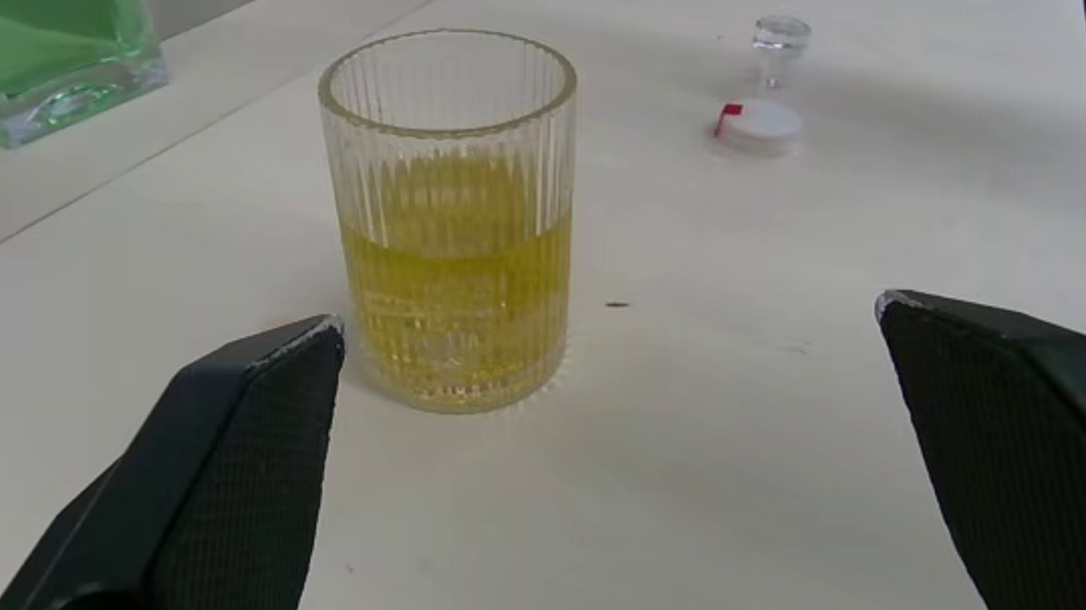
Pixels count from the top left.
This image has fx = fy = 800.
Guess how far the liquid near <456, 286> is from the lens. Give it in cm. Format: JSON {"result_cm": 21.8}
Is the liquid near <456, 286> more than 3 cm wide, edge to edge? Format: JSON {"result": true}
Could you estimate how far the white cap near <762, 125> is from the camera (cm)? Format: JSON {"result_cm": 37.7}
